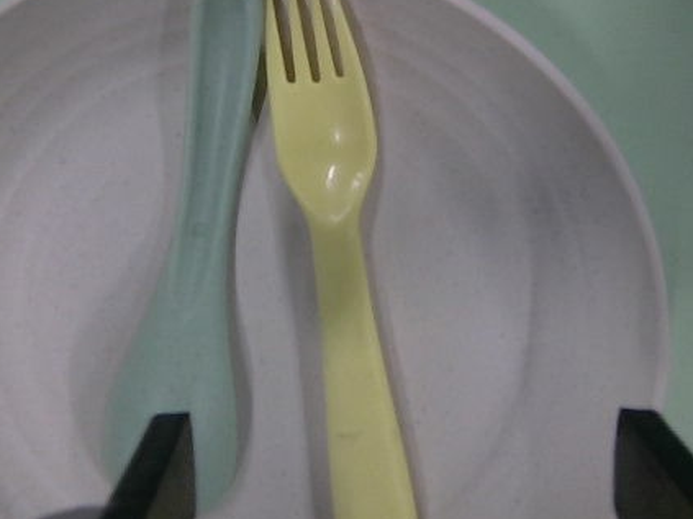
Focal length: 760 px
- In the photo, do the fingertips sit to the right or to the left of the teal-grey spoon @ (197, 261)?
= right
- Is the teal-grey spoon @ (197, 261) to the left or right of the fork @ (344, 261) in the image?
= left
- So the gripper's too far from the fork @ (344, 261) — which way should it move in the image, up or down?
= up
